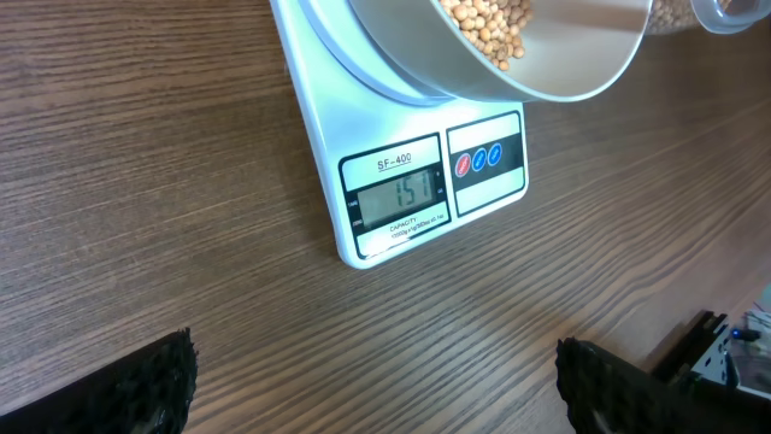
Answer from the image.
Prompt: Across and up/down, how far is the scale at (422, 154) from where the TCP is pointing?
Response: I'd say 0.8 in to the right and 0.3 in up.

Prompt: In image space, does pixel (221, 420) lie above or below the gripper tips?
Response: In the photo, pixel (221, 420) is below the gripper tips.

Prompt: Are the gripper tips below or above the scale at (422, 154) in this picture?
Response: The gripper tips appear below the scale at (422, 154) in the picture.

